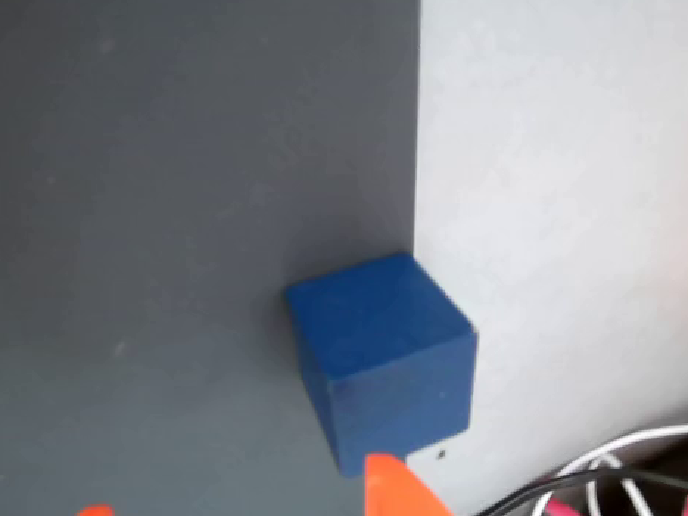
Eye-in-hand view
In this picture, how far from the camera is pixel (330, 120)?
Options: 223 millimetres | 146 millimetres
146 millimetres

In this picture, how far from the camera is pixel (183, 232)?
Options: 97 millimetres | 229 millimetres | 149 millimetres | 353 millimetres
149 millimetres

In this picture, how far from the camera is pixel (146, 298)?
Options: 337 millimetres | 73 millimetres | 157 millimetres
157 millimetres

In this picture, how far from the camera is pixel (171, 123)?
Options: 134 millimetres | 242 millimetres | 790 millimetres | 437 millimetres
134 millimetres

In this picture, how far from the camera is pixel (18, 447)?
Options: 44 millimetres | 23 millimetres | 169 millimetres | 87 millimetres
169 millimetres

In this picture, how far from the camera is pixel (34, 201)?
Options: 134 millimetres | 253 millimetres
134 millimetres

